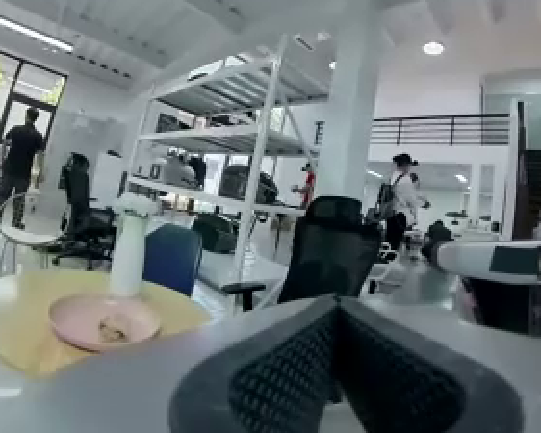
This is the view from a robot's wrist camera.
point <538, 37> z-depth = 4.5m.
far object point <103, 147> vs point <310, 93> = Point <103, 147>.
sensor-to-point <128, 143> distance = 5.6m.
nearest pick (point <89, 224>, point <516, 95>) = Point <89, 224>.
